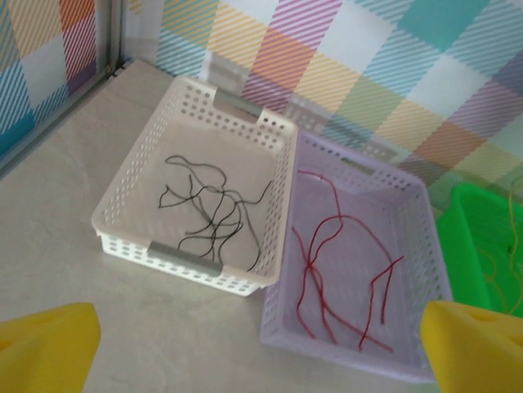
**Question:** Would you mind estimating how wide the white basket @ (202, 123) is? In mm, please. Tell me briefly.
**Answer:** Width-wise, the white basket @ (202, 123) comes in at 211 millimeters.

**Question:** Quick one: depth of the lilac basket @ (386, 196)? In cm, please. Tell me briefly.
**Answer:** The distance from the camera to the lilac basket @ (386, 196) is 60.9 centimeters.

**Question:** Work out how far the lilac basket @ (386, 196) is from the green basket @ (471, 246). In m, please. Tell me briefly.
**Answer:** The straight-line distance between the lilac basket @ (386, 196) and the green basket @ (471, 246) is 0.163 meters.

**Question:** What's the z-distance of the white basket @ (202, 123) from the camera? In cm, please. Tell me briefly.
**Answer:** Seen from the camera, the white basket @ (202, 123) lies at a depth of 55.1 centimeters.

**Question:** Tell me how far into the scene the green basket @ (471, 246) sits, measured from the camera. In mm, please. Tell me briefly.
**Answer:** The green basket @ (471, 246) is at a depth of 496 millimeters.

